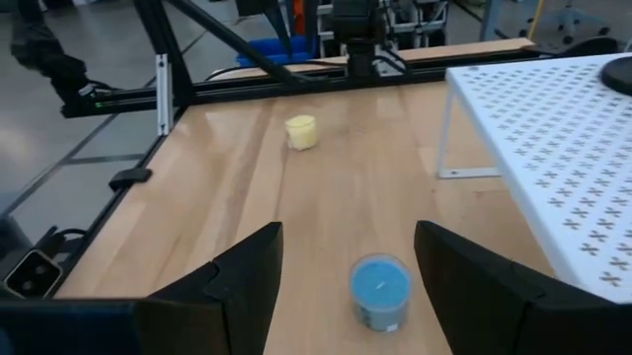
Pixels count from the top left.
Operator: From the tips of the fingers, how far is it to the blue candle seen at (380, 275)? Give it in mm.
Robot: About 176 mm from the blue candle seen at (380, 275).
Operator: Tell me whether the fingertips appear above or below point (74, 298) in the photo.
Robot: In the photo, the fingertips are above point (74, 298).
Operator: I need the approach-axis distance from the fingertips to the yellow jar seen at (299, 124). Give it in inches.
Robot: Estimated 15.0 in.
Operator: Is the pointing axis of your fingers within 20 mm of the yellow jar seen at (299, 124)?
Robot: no
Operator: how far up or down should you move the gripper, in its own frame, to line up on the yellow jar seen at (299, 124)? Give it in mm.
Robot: For the arm to point straight at the yellow jar seen at (299, 124), its up/down shift in the gripper's own frame is 35 mm down.
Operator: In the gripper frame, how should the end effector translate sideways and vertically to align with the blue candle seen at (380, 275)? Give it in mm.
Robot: To line the gripper up with the blue candle seen at (380, 275) in its own frame, it should move 43 mm to the right and 114 mm down.
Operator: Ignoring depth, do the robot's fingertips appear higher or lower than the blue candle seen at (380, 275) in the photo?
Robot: In the photo, the robot's fingertips appear higher than the blue candle seen at (380, 275).
